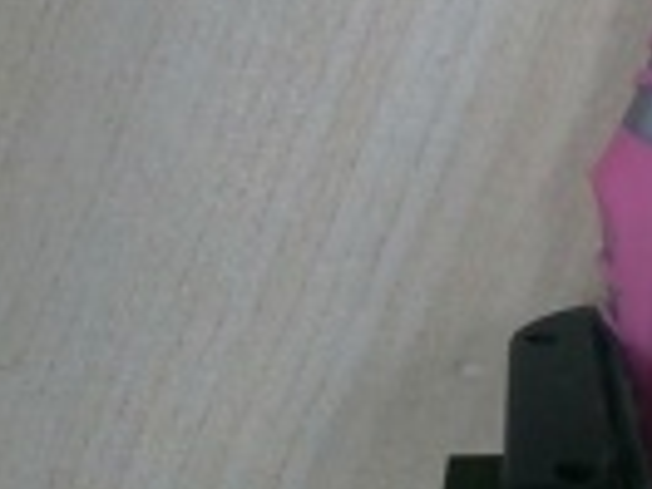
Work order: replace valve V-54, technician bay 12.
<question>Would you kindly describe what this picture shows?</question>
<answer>A blurry close-up shows a pale, wood-grain surface with a dark gripper part at the lower right and part of a bright pink object along the right edge.</answer>
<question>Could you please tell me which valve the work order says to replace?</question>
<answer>The work order says to replace valve V-54.</answer>
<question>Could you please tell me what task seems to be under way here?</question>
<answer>The gripper seems to be close to a pink object, but the exact task isn't clear.</answer>
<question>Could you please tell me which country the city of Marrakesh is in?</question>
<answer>Morocco</answer>
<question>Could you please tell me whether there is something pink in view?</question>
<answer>Yes, there is something pink in view.</answer>
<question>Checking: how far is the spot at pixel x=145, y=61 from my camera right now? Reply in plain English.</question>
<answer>In camera coordinates, the spot at pixel x=145, y=61 has a depth of 11.7 cm.</answer>
